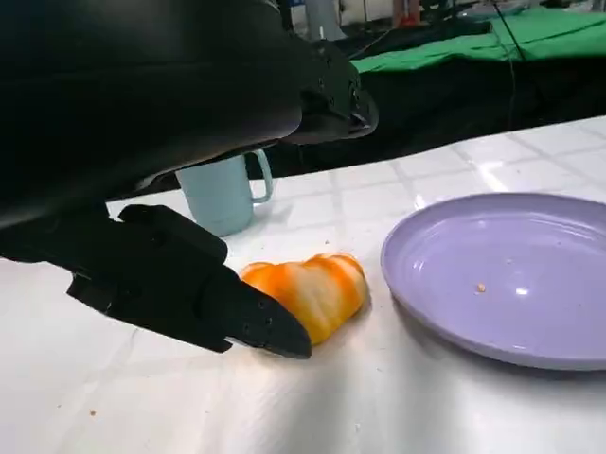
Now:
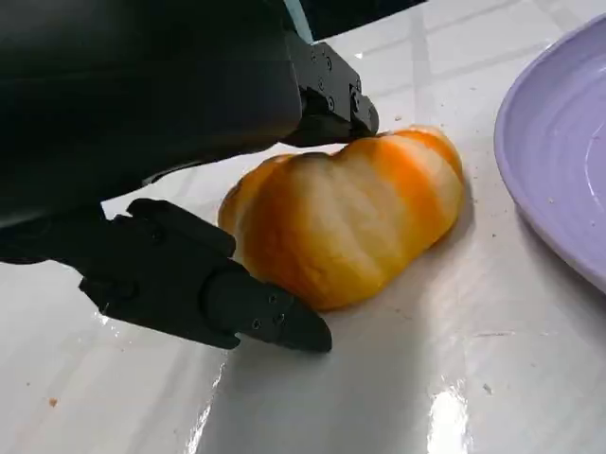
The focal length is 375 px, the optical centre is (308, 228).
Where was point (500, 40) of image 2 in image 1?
[383, 204]
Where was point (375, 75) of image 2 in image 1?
[309, 211]
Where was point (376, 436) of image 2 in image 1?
[329, 394]
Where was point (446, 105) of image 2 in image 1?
[355, 238]
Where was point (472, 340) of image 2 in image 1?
[371, 351]
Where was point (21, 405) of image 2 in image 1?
[58, 418]
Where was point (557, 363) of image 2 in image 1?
[406, 356]
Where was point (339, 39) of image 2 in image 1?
[281, 181]
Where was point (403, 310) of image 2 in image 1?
[338, 341]
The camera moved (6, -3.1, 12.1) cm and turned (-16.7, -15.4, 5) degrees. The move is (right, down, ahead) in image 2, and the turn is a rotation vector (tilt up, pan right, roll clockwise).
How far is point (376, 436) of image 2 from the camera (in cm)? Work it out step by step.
Same point in image 1: (329, 394)
Lens distortion: small
Without the rotation = (329, 394) rotated by (16.7, 15.4, -5) degrees = (438, 274)
Disparity in y = 274 - 436 = -162 px
Pixels from centre = 274 - 228 = 46 px
Depth = (focal length * move down - pixels from centre * move ahead) / disparity = (375 * (-3.1) - 46 * 12.1) / (-162) = (-1162.5 - 556.6) / (-162) = -1719.1 / (-162) = 10.6 cm
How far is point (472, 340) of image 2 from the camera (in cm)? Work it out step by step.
Same point in image 1: (371, 351)
Lens distortion: small
Without the rotation = (371, 351) rotated by (16.7, 15.4, -5) degrees = (483, 232)
Disparity in y = 232 - 340 = -108 px
Pixels from centre = 232 - 228 = 4 px
Depth = (focal length * move down - pixels from centre * move ahead) / disparity = (375 * (-3.1) - 4 * 12.1) / (-108) = (-1162.5 - 48.4) / (-108) = -1210.9 / (-108) = 11.2 cm
